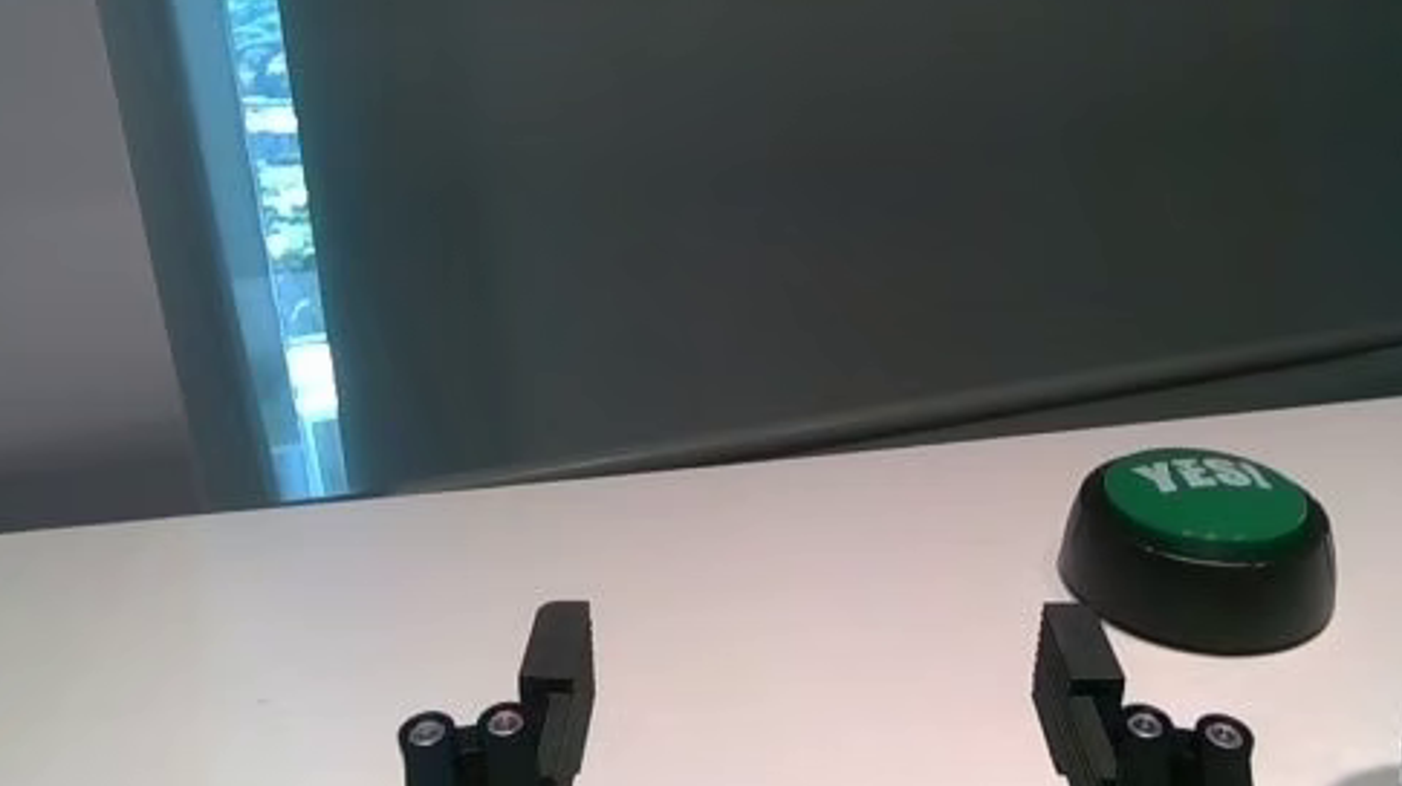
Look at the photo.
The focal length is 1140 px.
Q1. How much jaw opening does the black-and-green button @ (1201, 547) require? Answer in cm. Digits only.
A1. 8

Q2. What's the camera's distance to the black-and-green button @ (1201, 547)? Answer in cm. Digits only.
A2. 34

